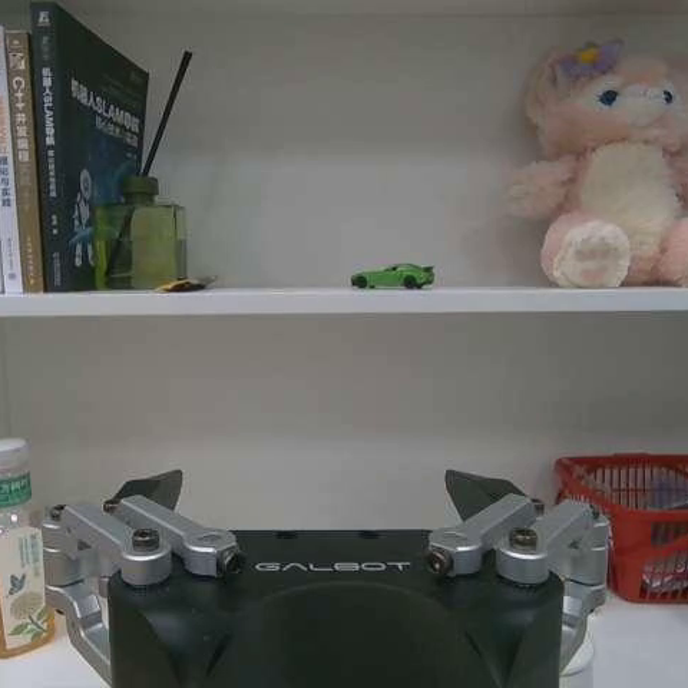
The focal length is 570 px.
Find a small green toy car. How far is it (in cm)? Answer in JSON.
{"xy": [409, 275], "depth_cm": 53.8}
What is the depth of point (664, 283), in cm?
57.5
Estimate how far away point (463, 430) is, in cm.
74.8
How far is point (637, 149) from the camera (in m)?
0.585
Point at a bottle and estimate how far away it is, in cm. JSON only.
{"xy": [17, 617], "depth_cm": 53.0}
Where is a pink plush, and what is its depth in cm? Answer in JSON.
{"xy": [619, 121], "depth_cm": 58.6}
